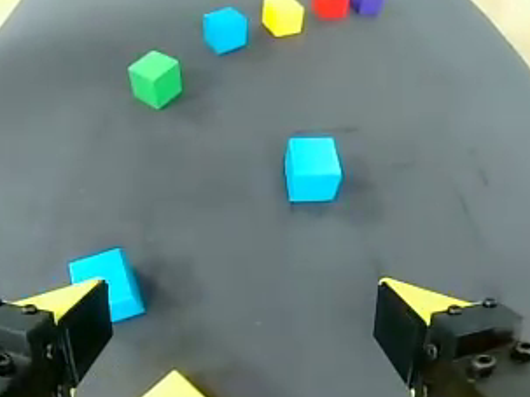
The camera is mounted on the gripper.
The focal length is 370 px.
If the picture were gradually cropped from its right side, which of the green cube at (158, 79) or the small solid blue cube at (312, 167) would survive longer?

the green cube

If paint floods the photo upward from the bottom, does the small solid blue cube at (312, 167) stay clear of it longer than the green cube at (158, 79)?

no

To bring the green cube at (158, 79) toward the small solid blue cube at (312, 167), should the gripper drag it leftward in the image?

no

